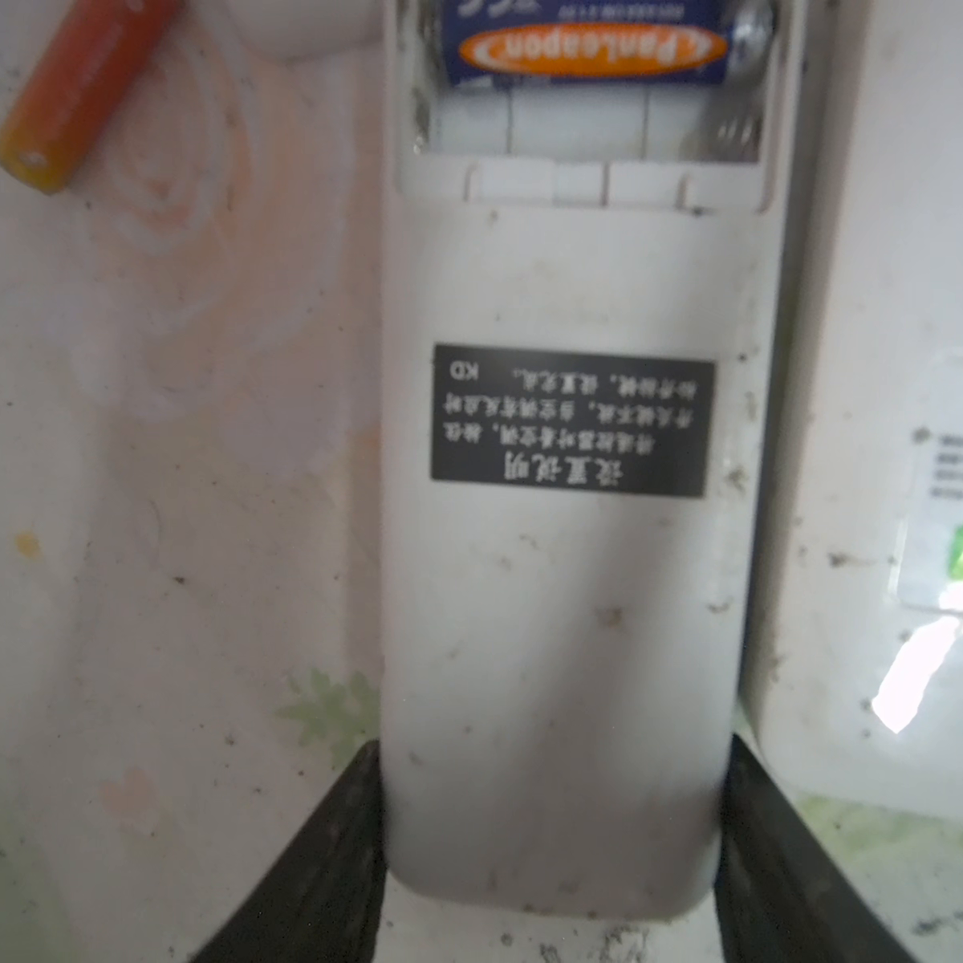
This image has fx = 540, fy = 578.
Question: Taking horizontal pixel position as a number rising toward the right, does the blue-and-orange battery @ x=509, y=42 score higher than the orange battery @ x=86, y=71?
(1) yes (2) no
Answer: (1)

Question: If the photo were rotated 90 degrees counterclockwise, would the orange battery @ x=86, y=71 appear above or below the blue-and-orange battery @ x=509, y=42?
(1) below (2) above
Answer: (1)

